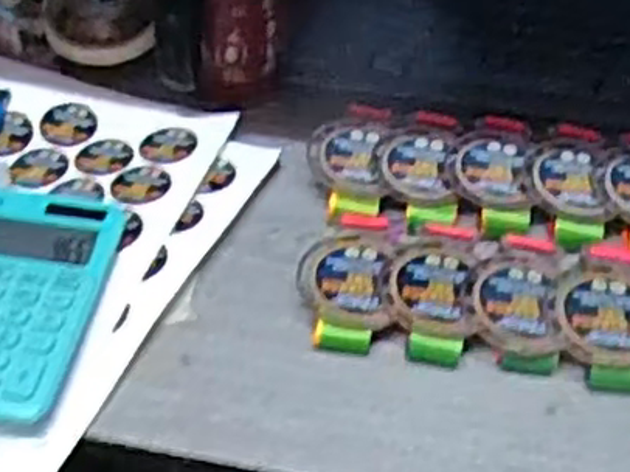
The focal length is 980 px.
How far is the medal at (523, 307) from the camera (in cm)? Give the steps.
Opposite edges: (521, 257), (521, 356)
Real size ≈ 5.0 cm
Size in pixels = 356 − 257 = 99 px
Distance = focal length × real size ÷ size in pixels = 980 × 5.0 ÷ 99 = 49.5 cm
